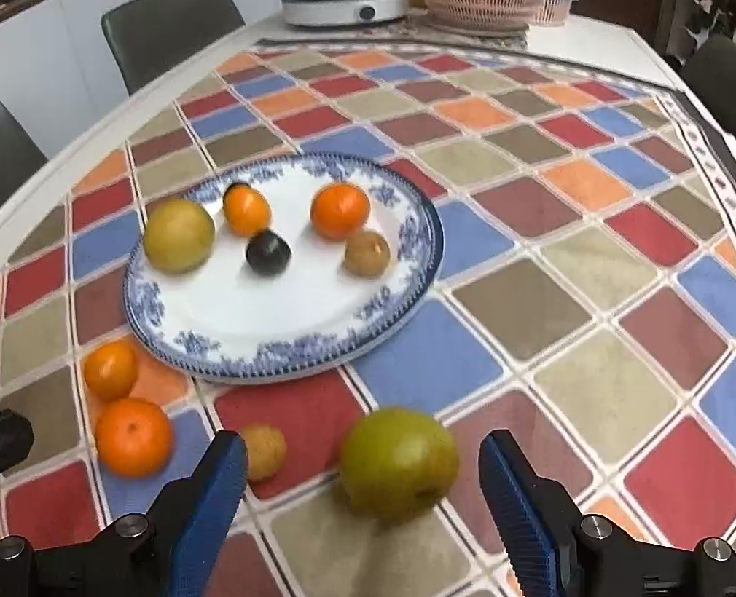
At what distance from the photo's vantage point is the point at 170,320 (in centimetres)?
25.5

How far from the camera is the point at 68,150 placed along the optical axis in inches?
18.78

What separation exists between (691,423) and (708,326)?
0.272ft

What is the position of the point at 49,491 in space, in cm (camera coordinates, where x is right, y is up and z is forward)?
(-17.9, -10.6, 18.9)

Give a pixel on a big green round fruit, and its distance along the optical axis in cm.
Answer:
[398,464], 15.9 cm

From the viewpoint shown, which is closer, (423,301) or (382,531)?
(382,531)

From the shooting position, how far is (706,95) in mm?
545

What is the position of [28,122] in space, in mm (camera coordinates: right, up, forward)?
(-816, 437, 796)

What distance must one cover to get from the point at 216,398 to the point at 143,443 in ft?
0.175

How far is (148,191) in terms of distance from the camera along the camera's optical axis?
37.6 centimetres

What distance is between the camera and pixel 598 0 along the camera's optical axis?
65.76 inches

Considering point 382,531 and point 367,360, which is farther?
point 367,360

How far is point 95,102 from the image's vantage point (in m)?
0.982

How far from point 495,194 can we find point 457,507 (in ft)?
0.790

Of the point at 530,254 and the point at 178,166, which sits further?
the point at 178,166

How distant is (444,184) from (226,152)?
0.215 meters

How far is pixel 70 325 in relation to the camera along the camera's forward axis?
272 millimetres

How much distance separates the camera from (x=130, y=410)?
0.620ft
